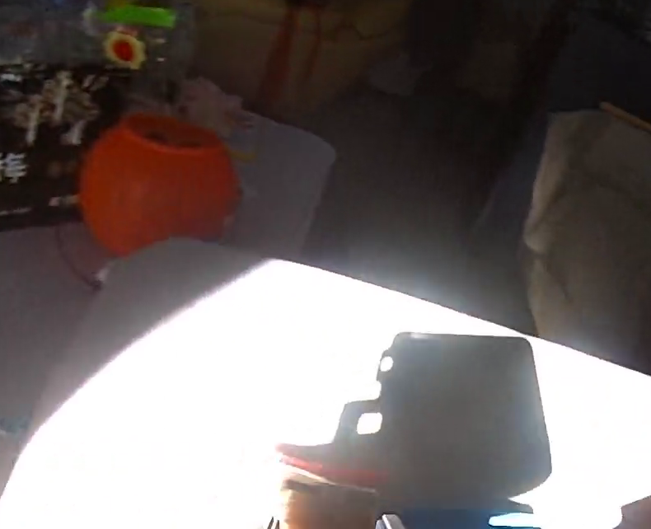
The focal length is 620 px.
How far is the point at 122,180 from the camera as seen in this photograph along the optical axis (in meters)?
0.512

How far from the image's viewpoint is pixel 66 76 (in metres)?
0.541

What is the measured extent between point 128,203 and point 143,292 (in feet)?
0.672

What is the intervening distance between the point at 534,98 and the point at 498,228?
0.432 metres

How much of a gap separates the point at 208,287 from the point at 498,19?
2.897 m

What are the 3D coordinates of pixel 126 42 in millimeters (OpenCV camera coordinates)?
(-194, -228, 564)

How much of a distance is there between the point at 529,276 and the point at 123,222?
4.639ft

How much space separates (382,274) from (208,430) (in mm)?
1444

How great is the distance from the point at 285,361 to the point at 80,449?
0.394 feet

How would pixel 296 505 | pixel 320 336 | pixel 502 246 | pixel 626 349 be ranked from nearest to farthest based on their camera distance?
pixel 296 505 < pixel 320 336 < pixel 626 349 < pixel 502 246

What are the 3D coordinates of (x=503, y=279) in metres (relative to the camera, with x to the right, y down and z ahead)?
(0.552, 0.037, 1.866)

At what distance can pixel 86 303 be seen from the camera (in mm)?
489

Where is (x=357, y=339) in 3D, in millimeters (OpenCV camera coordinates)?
(18, 43, 355)

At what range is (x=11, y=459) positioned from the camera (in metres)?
0.330

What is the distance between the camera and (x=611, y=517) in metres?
0.275

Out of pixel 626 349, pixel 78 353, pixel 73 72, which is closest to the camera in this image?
pixel 78 353

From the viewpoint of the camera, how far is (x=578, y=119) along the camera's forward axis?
1674 mm

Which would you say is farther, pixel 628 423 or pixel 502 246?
pixel 502 246

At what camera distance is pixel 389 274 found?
5.551 feet

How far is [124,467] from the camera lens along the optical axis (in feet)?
0.737

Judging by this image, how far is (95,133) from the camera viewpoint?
586 mm

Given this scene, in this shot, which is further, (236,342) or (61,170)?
(61,170)

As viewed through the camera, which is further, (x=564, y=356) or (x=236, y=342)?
(x=564, y=356)
